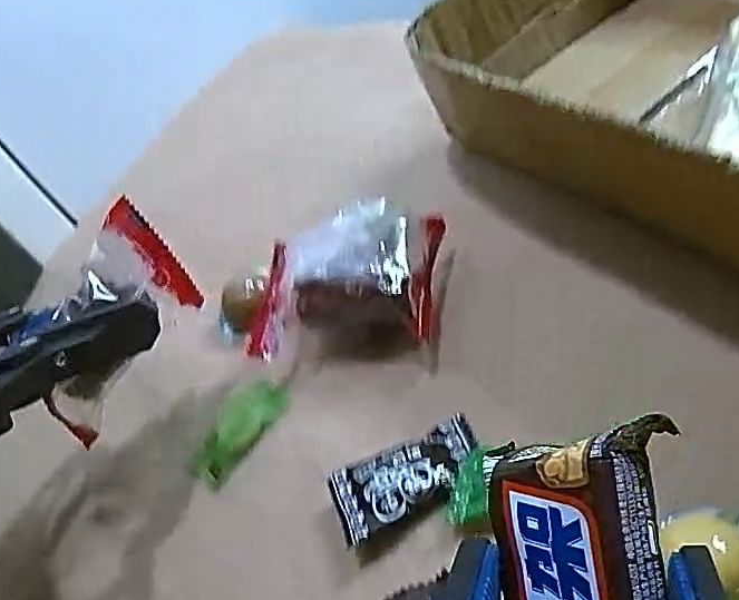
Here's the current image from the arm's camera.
How far is pixel (327, 532) from me, looking through this camera, in m?
about 0.223 meters
How much distance separates the camera from pixel (540, 317), in m?
about 0.236 meters
closest to cam between pixel (569, 69) and pixel (628, 159)?
pixel (628, 159)
How do pixel (26, 529) and pixel (289, 158) compare, which is closer to the camera?
pixel (26, 529)
What's the distance to pixel (585, 90) from the camera position, in m?
about 0.295 meters
Estimate how far pixel (585, 90) lies from pixel (327, 532) in the physical scene. [m]
about 0.219 meters
